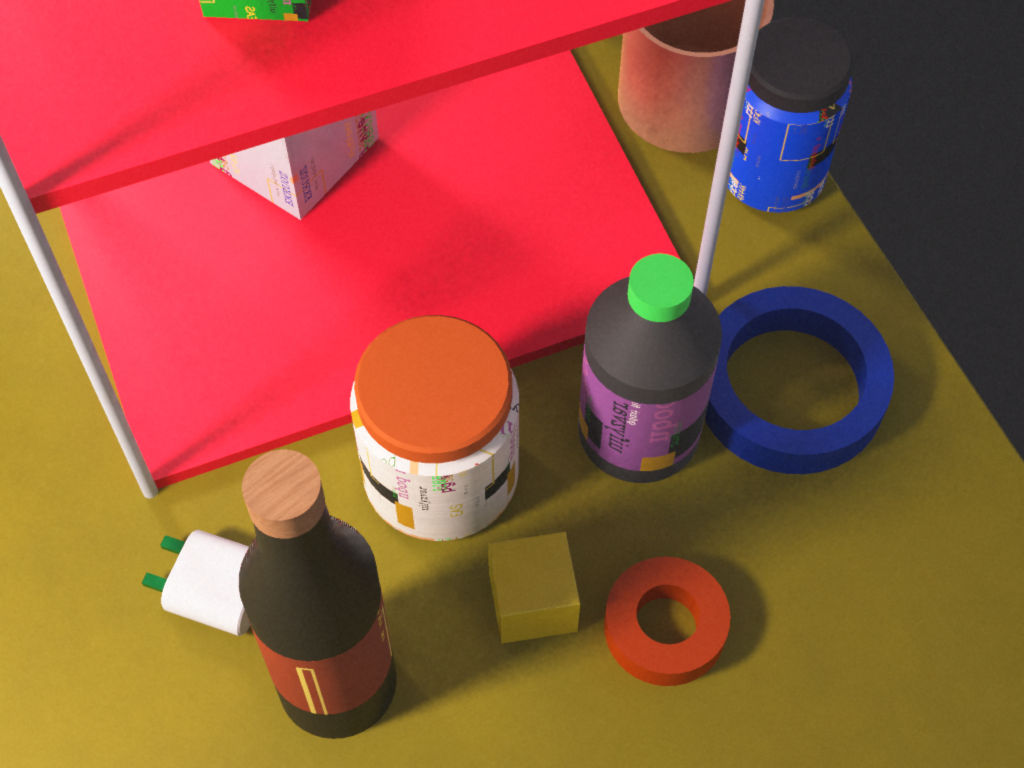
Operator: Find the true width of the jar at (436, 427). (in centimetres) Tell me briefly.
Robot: It measures about 8.0 centimeters.
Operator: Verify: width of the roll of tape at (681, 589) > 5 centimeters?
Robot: yes
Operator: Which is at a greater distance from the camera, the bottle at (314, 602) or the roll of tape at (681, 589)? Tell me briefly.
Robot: The roll of tape is further.
